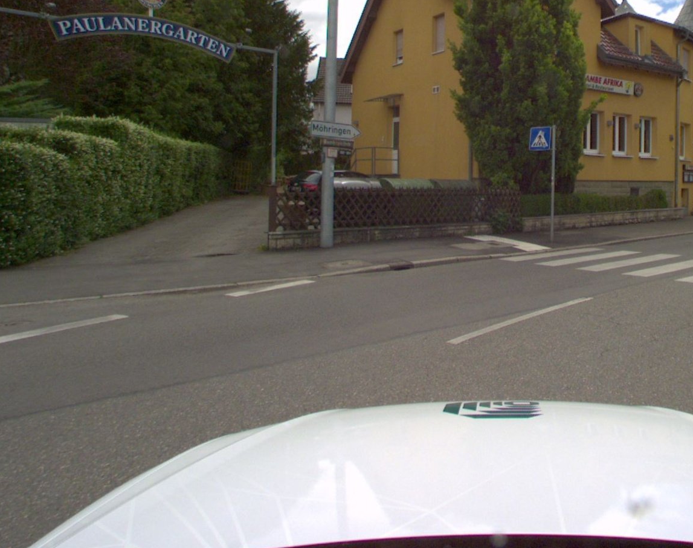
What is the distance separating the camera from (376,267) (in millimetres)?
10810

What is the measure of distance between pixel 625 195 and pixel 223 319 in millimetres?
17573

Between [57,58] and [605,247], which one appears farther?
[57,58]

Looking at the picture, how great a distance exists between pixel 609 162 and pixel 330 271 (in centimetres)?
1406

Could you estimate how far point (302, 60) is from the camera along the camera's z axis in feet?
92.3

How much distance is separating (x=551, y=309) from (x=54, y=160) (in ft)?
30.3

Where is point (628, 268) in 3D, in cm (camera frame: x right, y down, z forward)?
(531, -3, 1031)

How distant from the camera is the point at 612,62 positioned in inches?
737

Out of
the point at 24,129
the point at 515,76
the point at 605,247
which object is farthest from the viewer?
the point at 515,76

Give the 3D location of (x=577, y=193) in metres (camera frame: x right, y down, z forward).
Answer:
(7.63, -2.50, 18.11)

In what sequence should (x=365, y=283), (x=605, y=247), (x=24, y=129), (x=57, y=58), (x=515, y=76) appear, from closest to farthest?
(x=365, y=283)
(x=24, y=129)
(x=605, y=247)
(x=515, y=76)
(x=57, y=58)

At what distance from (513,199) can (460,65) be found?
4.22m

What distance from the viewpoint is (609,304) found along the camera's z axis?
7.21 m

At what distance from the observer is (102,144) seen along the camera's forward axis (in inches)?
534

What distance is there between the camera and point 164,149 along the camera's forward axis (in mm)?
17678

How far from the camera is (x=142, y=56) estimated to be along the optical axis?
22286mm

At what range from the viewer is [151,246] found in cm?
1336

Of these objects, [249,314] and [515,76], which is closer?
[249,314]

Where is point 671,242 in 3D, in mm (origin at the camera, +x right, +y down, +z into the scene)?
(8719, -690, 14364)

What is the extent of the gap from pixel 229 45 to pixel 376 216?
15.6 feet

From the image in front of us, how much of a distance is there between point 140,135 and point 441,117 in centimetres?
906

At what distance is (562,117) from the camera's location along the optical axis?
15.4 meters

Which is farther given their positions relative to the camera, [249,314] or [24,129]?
[24,129]
